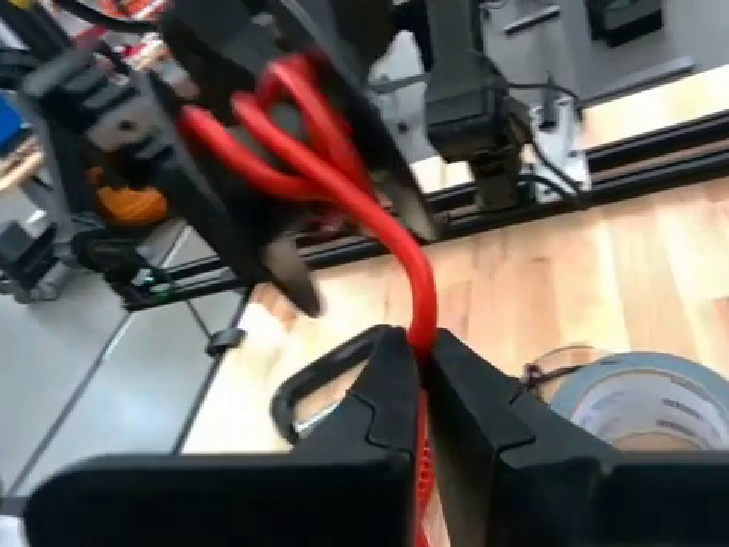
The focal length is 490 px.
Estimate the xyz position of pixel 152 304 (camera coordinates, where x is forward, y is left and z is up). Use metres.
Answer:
(0.798, 0.343, -0.050)

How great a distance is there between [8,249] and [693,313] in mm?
3821

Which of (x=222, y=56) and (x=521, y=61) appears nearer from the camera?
(x=222, y=56)

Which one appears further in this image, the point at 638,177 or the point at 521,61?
the point at 521,61

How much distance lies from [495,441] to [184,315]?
242.5 centimetres

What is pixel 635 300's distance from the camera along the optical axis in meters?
0.403

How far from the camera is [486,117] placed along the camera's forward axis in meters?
0.430

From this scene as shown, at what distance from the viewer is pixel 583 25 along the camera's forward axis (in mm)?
2342

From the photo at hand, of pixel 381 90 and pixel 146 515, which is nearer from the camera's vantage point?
pixel 146 515

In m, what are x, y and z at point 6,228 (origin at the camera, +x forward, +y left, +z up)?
(3.276, 2.394, 0.300)

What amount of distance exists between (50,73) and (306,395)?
38.5 cm

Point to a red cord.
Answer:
[337, 160]

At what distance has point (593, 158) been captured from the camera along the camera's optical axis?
0.514m

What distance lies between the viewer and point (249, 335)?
24.62 inches

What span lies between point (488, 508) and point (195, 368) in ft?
6.828

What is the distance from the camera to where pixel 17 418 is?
2401 millimetres

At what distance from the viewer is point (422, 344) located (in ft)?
0.301

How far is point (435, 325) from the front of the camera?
95mm
